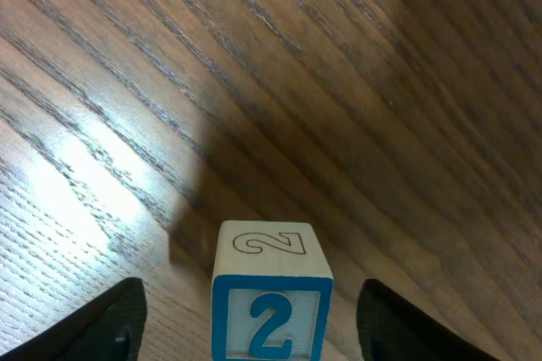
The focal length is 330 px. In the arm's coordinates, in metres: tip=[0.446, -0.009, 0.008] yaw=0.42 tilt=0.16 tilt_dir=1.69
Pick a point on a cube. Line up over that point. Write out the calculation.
Cube: pixel (271, 275)
Going straight down, the gripper lands at: (245, 296)
Gap right in the image ≈ 0.006 m
Gap up in the image ≈ 0.015 m
Image right, in the arm's axes = (cos(yaw), sin(yaw)) = (cos(0.42), sin(0.42)) = (0.913, 0.408)
Image up, in the arm's axes = (-sin(yaw), cos(yaw)) = (-0.408, 0.913)
Move = gap right * image right + gap up * image up = 0.006 * (0.913, 0.408) + 0.015 * (-0.408, 0.913) = (-0.001, 0.016) m
Goal = tip + move = (0.446, -0.009) + (-0.001, 0.016) = (0.445, 0.007) m
Length of the move = sqrt((-0.001)^2 + 0.016^2) = 0.016 m
Lined up to begin with (within 0.02 m)? 0.016 < 0.02, so yes
